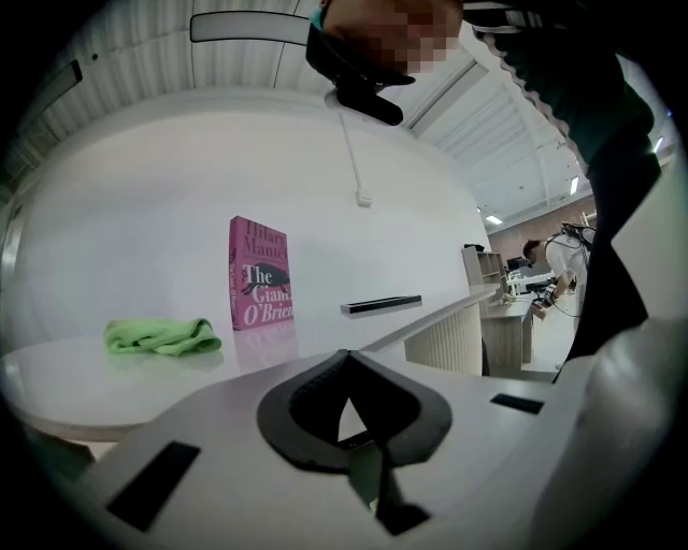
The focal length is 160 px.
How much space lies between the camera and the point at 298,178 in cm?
74.4

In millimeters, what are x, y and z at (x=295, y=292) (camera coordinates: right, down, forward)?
(-193, 87, 640)

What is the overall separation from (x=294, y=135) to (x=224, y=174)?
19.02 inches

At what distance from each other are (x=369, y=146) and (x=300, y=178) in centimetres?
67.3

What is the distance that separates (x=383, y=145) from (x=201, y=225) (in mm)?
1356

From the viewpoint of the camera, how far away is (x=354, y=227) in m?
0.820

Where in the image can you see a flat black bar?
[382,304]

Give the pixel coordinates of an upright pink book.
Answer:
[259,274]

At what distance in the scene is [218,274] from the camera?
533 mm

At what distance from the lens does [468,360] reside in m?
0.408

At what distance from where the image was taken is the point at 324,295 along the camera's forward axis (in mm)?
685

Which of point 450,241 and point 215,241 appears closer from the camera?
point 215,241

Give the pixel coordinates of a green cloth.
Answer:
(162,336)

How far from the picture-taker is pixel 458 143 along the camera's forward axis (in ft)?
5.002

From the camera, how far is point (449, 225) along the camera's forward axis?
124.5cm

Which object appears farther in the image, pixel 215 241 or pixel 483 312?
pixel 483 312

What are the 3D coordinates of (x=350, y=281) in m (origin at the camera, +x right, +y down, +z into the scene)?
(0.039, 0.050, 0.751)

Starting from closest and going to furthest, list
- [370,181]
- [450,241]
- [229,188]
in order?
1. [229,188]
2. [370,181]
3. [450,241]

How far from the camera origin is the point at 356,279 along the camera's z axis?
76.5 cm

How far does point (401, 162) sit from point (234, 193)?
4.031ft
